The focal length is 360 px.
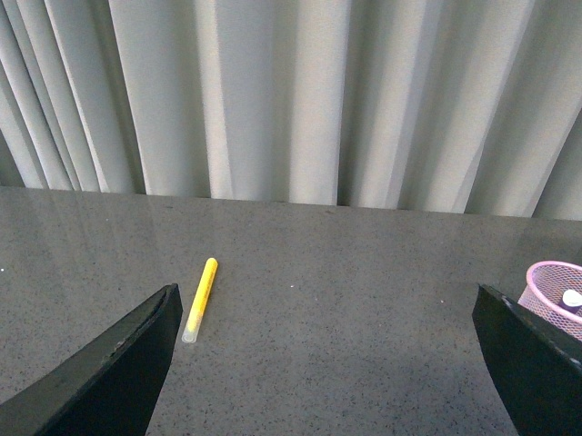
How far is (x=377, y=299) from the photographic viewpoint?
0.464 metres

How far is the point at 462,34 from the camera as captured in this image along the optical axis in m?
0.537

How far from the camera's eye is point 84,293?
450 millimetres

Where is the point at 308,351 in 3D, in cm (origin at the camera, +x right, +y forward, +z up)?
(1.9, 39.0, -13.8)

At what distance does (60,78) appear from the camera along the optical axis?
0.544 meters

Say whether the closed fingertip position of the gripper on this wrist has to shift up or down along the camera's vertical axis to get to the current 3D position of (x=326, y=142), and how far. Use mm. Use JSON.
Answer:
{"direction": "up", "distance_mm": 155}

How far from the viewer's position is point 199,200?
2.185ft

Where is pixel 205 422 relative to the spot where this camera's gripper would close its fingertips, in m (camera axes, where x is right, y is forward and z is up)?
(-0.085, 0.217, -0.156)

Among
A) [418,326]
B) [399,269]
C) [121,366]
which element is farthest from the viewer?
[399,269]

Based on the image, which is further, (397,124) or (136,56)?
(397,124)

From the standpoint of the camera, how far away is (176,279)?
479 millimetres

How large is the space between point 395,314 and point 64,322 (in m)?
0.386

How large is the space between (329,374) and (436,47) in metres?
0.495

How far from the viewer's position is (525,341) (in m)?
0.080

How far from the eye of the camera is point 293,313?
1.428 feet

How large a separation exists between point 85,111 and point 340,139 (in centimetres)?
41.3

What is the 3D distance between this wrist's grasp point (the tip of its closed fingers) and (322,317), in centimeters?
34.5

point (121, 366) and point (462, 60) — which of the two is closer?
point (121, 366)

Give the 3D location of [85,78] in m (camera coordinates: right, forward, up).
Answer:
(-0.313, 0.547, 0.220)

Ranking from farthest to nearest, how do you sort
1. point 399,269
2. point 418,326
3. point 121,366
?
point 399,269 > point 418,326 > point 121,366

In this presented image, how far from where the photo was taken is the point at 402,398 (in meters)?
0.348

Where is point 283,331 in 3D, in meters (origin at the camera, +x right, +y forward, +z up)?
(-0.009, 0.412, -0.123)

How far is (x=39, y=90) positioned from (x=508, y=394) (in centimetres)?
69.3

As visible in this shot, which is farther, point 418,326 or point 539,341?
point 418,326

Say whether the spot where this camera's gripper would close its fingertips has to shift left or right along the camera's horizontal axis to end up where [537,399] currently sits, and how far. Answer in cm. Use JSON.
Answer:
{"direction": "right", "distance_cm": 4.4}

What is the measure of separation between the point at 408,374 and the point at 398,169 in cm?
36.7
